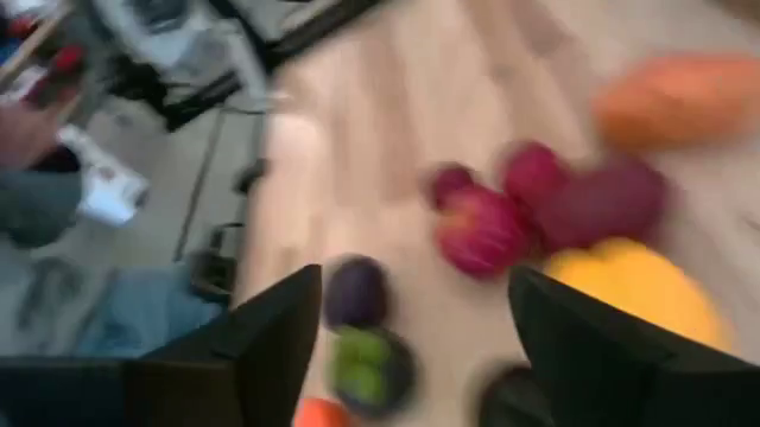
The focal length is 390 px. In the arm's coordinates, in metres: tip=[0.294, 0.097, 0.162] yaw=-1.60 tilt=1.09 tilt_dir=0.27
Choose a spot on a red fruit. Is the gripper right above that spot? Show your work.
Red fruit: pixel (481, 230)
Where the gripper would land: (525, 386)
Gap right in the image ≈ -0.005 m
Gap up in the image ≈ 0.092 m
Image right, in the arm's axes = (cos(yaw), sin(yaw)) = (cos(-1.60), sin(-1.60)) = (-0.029, -1.000)
Image up, in the arm's axes = (-sin(yaw), cos(yaw)) = (1.000, -0.029)
Move = gap right · image right + gap up · image up = -0.005 · (-0.029, -1.000) + 0.092 · (1.000, -0.029) = (0.092, 0.002) m
Target = tip + move = (0.294, 0.097) + (0.092, 0.002) = (0.386, 0.099) m
Length of the move = √(0.092² + 0.002²) = 0.092 m
Lined up (within 0.02 m)? 0.092 ≥ 0.02, so no
